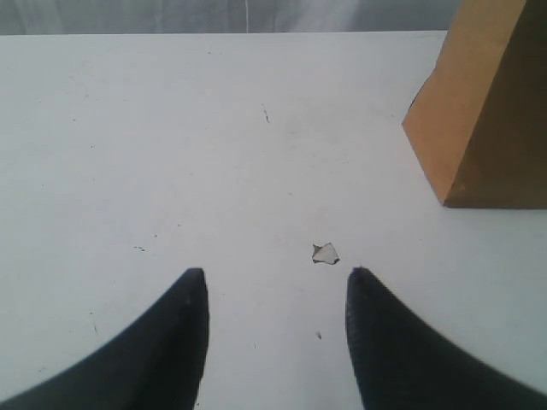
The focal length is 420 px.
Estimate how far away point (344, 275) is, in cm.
32.3
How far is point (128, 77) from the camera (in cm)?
57.1
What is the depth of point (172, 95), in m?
0.54
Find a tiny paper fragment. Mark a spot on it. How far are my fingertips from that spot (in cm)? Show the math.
Where the fingertips would meet: at (277, 298), depth ~ 12.0 cm
Tiny paper fragment: at (325, 253), depth ~ 34.0 cm
Ahead = object depth - fingertip depth = 34.0 - 12.0 = 22.0 cm
Right of the fingertips ~ 4.1 cm
Down from the fingertips ~ 2.3 cm
Total distance = sqrt(ahead**2 + right**2 + down**2) = sqrt(22.0**2 + 4.1**2 + 2.3**2) = 22.5 cm
